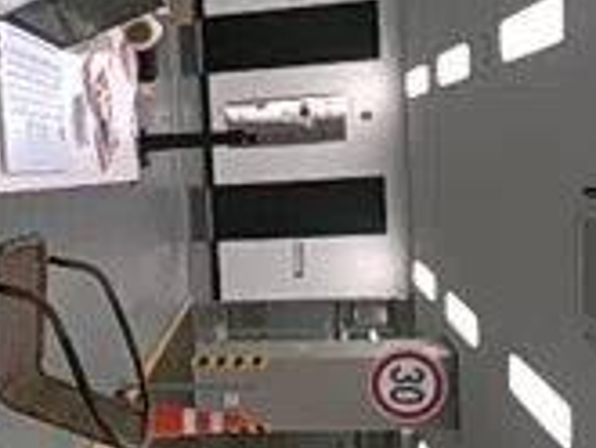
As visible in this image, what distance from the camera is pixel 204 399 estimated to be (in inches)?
320.11

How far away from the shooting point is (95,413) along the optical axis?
176.4 cm

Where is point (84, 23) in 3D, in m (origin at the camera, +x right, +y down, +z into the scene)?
(-0.386, -0.366, 1.379)

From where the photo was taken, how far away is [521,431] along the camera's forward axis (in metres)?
6.04

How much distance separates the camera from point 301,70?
9.05 m

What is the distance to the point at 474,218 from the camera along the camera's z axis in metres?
7.04

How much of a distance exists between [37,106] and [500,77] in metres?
5.30

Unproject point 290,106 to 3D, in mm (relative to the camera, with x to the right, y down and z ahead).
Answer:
(-124, -1339, 9144)

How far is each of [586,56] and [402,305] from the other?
5.67m

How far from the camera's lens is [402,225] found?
9737 mm

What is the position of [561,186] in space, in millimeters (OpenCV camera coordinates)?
(1507, -225, 5079)

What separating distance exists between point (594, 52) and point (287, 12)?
485.2cm

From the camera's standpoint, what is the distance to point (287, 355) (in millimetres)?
8211

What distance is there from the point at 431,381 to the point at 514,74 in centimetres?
228.1

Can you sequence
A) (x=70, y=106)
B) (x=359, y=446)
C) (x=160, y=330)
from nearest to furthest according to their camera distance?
(x=70, y=106) < (x=160, y=330) < (x=359, y=446)

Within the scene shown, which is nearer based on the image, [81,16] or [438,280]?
[81,16]

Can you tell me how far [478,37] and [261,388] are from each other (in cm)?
390.9

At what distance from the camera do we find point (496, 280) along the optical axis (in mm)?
6488

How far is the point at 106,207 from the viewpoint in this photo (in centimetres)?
510.9

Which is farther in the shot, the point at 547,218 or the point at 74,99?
the point at 547,218

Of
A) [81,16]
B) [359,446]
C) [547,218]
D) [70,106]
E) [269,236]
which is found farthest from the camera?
[359,446]

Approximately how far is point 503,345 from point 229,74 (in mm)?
4354

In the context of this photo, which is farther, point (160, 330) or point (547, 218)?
point (160, 330)
